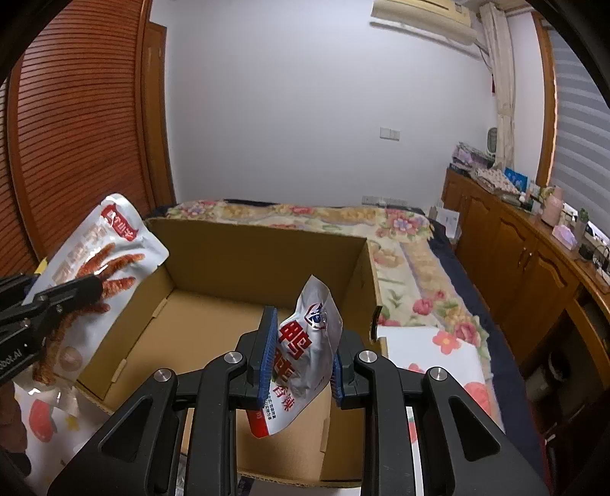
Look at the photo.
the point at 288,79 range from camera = 57in
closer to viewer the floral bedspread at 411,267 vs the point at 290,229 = the point at 290,229
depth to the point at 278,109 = 63in
